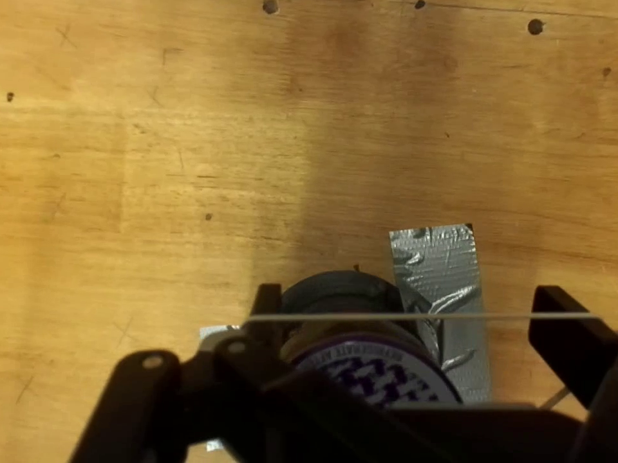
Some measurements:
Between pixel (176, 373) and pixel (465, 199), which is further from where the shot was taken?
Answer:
pixel (465, 199)
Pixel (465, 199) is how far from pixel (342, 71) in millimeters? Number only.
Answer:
106
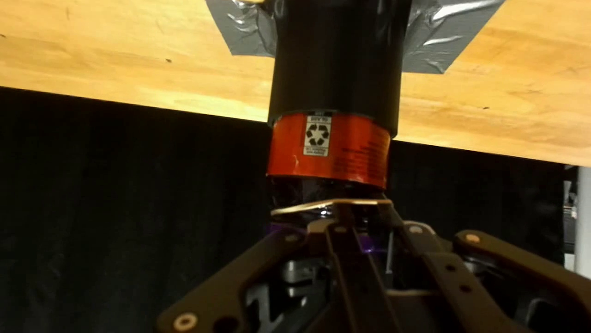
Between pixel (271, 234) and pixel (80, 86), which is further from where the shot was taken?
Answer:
pixel (80, 86)
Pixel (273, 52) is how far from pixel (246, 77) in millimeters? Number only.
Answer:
66
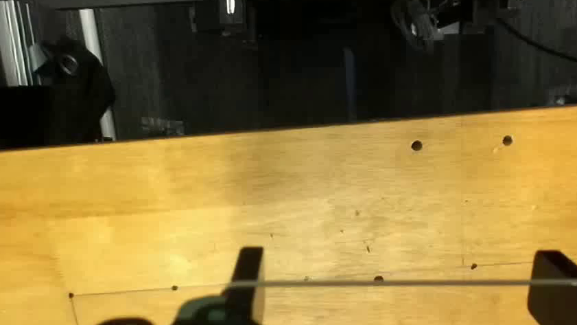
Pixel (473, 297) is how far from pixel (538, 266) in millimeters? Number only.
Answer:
345
